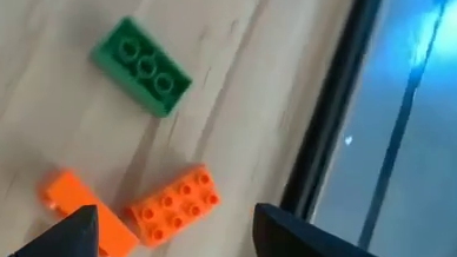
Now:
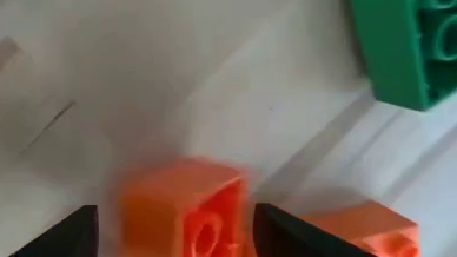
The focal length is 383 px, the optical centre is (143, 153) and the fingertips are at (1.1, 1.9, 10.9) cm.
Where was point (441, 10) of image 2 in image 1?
[151, 75]
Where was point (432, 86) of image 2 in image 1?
[166, 104]
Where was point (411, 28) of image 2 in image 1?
[140, 88]
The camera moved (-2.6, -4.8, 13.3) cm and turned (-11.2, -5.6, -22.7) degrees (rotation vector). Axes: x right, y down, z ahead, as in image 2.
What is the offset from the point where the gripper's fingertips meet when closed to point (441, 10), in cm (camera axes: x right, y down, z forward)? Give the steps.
In image 1: (151, 75)
Lens distortion: small
With the camera's turn undone = (151, 75) rotated by (11.2, 5.6, 22.7) degrees = (236, 11)
Parallax in x = 236 - 441 = -205 px
Pixels from centre = 236 - 143 = 93 px
Depth = (focal length * move right - pixels from centre * move ahead) / parallax = (383 * (-2.6) - 93 * 13.3) / (-205) = (-995.8 - 1236.9) / (-205) = -2232.7 / (-205) = 10.9 cm
Right of the camera = (x - centre x) * depth / focal length = (441 - 143) * 10.9 / 383 = 8.5 cm
Down from the camera = (y - centre y) * depth / focal length = (10 - 153) * 10.9 / 383 = -4.1 cm
Offset = (right, down, depth) - fingertips = (8.5, -4.1, 10.9) - (1.1, 1.9, 10.9) = (7.4, -6.0, 0.0) cm
If I closed now, would that point be between the fingertips? no
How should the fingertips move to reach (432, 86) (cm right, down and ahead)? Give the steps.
In image 1: (166, 104)
Lens distortion: small
With the camera's turn undone = (166, 104) rotated by (11.2, 5.6, 22.7) degrees = (238, 47)
Parallax in x = 238 - 432 = -194 px
Pixels from centre = 238 - 143 = 95 px
Depth = (focal length * move right - pixels from centre * move ahead) / parallax = (383 * (-2.6) - 95 * 13.3) / (-194) = (-995.8 - 1263.5) / (-194) = -2259.3 / (-194) = 11.6 cm
Right of the camera: about 8.9 cm
Down from the camera: about -2.1 cm
Offset = (right, down, depth) - fingertips = (8.9, -2.1, 11.6) - (1.1, 1.9, 10.9) = (7.8, -4.0, 0.7) cm
If I closed now, would that point be between the fingertips? no
